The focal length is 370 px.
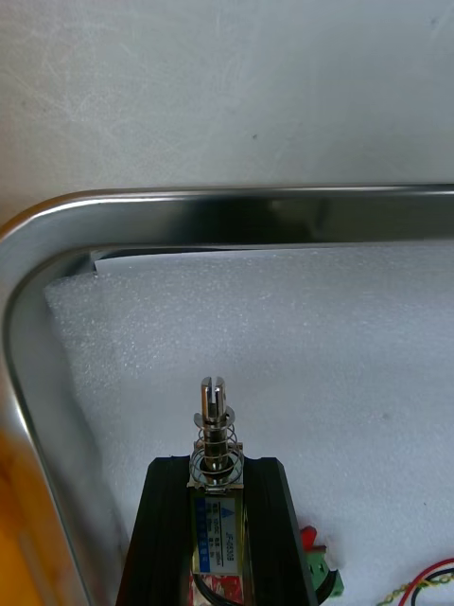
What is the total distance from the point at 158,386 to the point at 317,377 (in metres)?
0.05

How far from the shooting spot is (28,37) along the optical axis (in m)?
0.09

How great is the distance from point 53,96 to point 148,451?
0.12m

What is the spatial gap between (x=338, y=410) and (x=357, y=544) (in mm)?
83

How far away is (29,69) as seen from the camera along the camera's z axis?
8.9 cm

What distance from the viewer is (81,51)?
8.8cm

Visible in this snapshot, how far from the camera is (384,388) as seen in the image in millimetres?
130

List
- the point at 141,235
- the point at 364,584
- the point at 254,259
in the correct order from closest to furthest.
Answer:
the point at 141,235 → the point at 254,259 → the point at 364,584

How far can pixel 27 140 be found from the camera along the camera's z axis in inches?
3.76

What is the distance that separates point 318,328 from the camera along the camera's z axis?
11.9 centimetres

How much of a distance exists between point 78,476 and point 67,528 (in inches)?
0.63

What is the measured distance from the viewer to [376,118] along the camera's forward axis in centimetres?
9.7

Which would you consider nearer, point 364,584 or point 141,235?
point 141,235

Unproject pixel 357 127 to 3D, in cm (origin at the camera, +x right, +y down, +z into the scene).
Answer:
(3.7, -4.4, 9.8)

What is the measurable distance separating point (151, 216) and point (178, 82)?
1.57 inches

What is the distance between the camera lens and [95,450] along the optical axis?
13.2 centimetres

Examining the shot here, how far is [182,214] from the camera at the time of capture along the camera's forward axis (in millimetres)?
75

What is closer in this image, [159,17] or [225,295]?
[159,17]

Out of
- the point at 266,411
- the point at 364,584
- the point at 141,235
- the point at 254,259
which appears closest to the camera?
the point at 141,235

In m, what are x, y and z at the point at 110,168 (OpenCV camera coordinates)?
(-0.029, -0.034, 0.099)

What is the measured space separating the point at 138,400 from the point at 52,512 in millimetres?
43

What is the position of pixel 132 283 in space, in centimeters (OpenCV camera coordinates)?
(-2.5, -0.3, 11.0)

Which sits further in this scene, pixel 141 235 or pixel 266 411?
pixel 266 411
